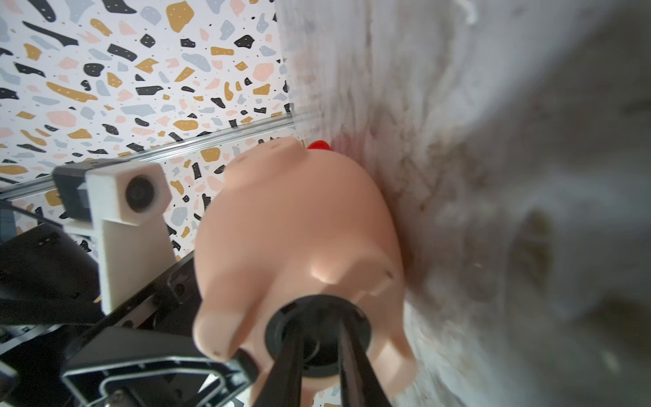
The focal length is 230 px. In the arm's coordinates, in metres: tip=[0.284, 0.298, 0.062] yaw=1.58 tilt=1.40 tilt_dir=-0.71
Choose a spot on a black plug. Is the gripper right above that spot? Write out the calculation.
Black plug: pixel (317, 331)
Where the gripper would land: (322, 332)
Error right in the picture ≈ -0.002 m
Error up in the picture ≈ 0.006 m
Picture right, in the arm's axes = (cos(yaw), sin(yaw)) = (cos(1.58), sin(1.58)) = (-0.009, 1.000)
Picture up, in the arm's axes = (-sin(yaw), cos(yaw)) = (-1.000, -0.009)
Move = error right × picture right + error up × picture up = -0.002 × (-0.009, 1.000) + 0.006 × (-1.000, -0.009) = (-0.006, -0.002) m
Target = tip + move = (0.284, 0.298) + (-0.006, -0.002) = (0.278, 0.296) m
Distance to move = √((-0.006)² + (-0.002)²) = 0.006 m
Lined up (within 0.02 m)? 0.006 < 0.02, so yes
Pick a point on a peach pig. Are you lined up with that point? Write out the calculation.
Peach pig: pixel (299, 229)
Where the gripper would land: (322, 332)
Error right in the picture ≈ -0.038 m
Error up in the picture ≈ 0.023 m
Picture right, in the arm's axes = (cos(yaw), sin(yaw)) = (cos(1.58), sin(1.58)) = (-0.009, 1.000)
Picture up, in the arm's axes = (-sin(yaw), cos(yaw)) = (-1.000, -0.009)
Move = error right × picture right + error up × picture up = -0.038 × (-0.009, 1.000) + 0.023 × (-1.000, -0.009) = (-0.023, -0.038) m
Target = tip + move = (0.284, 0.298) + (-0.023, -0.038) = (0.261, 0.260) m
Distance to move = √((-0.023)² + (-0.038)²) = 0.044 m
Lined up (within 0.02 m)? 0.044 ≥ 0.02, so no
